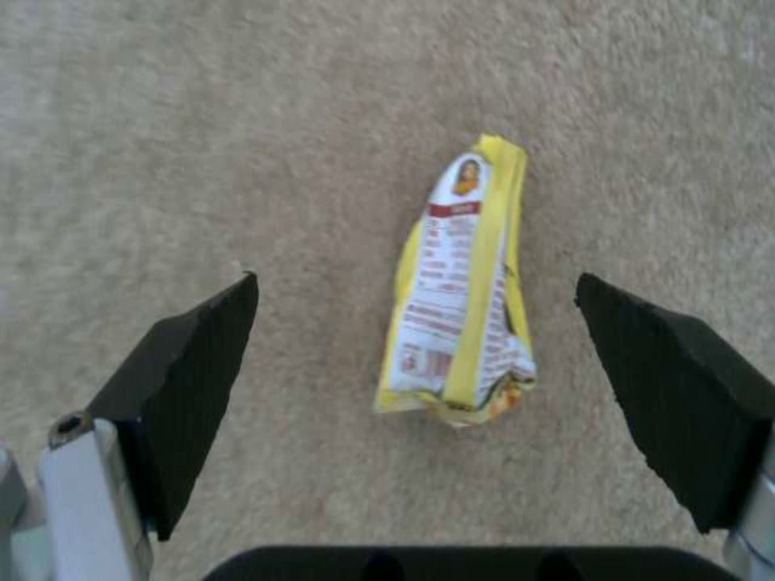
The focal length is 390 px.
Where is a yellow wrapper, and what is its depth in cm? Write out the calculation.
Position in the image: (461, 298)
Edge pixels: (398, 267), (521, 288)
Size in pixels = √((521 − 398)² + (288 − 267)²) = 125 px
Physical size ≈ 5.3 cm
Depth = focal length × physical size ÷ size in pixels = 390 × 5.3 ÷ 125 = 16.5 cm
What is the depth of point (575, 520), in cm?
18.1
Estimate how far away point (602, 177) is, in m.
0.191
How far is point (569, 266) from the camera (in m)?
0.188
